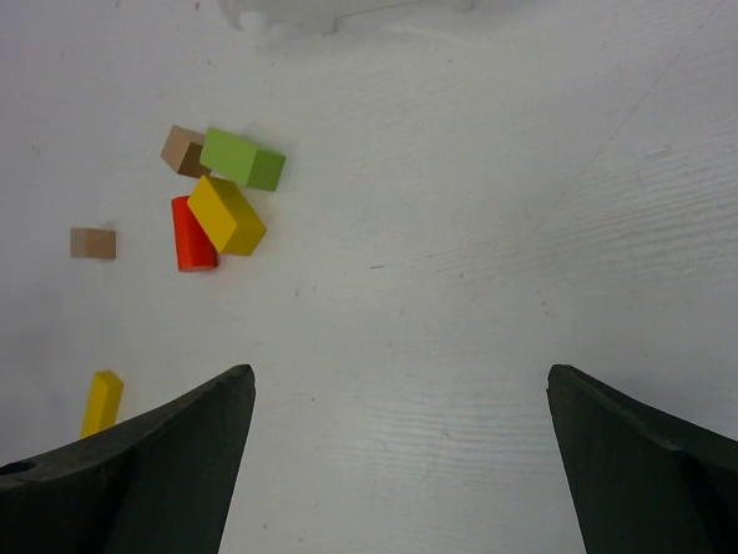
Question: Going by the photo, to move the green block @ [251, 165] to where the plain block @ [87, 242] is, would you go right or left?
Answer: left

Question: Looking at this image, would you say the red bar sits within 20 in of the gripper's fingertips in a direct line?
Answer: yes

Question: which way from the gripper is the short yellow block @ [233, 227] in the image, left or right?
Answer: left

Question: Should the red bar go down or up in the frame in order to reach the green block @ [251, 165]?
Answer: up

